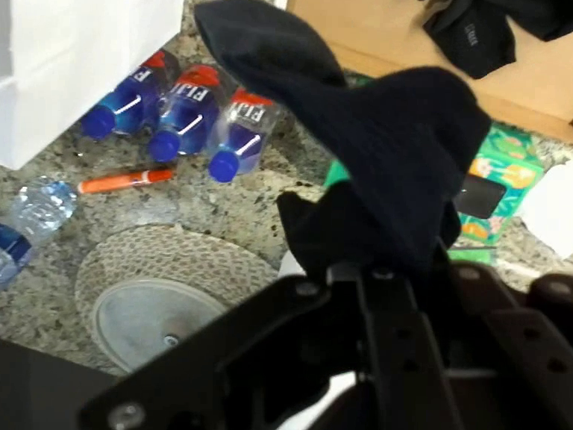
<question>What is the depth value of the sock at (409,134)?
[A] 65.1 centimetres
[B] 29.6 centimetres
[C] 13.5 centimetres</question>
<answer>C</answer>
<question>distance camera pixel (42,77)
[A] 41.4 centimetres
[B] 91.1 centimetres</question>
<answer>A</answer>
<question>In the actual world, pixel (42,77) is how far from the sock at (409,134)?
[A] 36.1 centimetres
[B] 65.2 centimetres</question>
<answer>A</answer>
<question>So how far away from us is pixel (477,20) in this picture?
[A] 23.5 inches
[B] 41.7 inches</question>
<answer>A</answer>
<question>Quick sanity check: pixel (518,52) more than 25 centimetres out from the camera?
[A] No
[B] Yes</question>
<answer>B</answer>
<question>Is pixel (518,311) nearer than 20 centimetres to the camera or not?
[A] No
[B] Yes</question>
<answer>B</answer>
